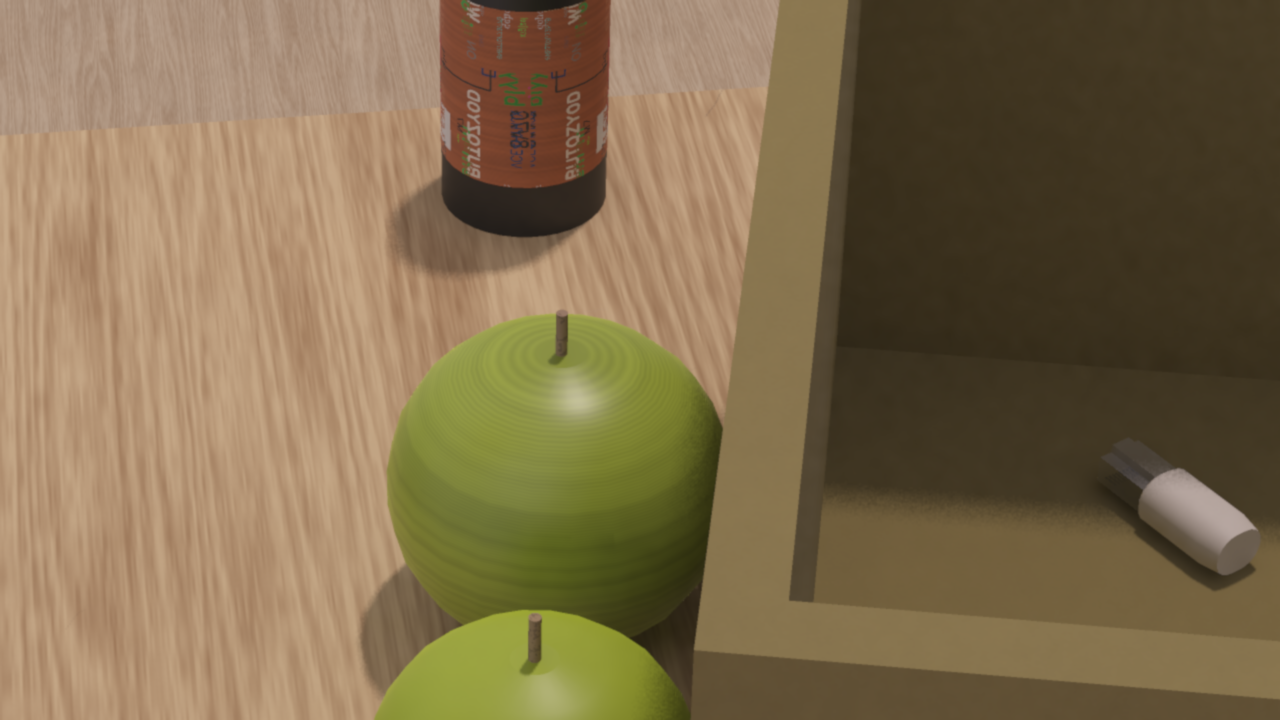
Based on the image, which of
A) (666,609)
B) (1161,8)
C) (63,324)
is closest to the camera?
(666,609)

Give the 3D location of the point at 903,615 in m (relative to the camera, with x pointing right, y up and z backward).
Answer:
(0.031, -0.030, -0.403)

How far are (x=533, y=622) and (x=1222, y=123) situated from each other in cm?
23.3

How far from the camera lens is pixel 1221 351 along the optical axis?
31.98 inches

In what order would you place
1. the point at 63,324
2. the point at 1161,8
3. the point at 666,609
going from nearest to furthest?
the point at 666,609
the point at 1161,8
the point at 63,324

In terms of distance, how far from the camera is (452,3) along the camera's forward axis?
0.833 meters

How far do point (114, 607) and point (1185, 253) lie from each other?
0.261 m

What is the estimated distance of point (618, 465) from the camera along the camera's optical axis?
2.272 ft

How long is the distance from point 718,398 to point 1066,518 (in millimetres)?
91

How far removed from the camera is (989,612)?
0.743m

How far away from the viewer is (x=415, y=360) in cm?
81.8

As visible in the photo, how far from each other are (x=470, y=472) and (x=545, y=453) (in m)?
0.016

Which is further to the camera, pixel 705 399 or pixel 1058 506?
pixel 1058 506

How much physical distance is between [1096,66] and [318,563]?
0.208 metres

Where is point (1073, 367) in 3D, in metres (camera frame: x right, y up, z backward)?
(0.104, -0.002, -0.818)

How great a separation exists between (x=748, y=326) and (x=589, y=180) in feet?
1.361

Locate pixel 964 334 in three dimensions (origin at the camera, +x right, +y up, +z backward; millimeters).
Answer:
(78, 6, -817)

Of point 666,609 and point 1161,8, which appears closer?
point 666,609

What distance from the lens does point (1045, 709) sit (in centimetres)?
39.7

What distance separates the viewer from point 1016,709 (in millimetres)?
398

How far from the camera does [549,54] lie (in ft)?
2.731

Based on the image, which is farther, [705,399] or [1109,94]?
[1109,94]

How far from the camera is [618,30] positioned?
9.157ft
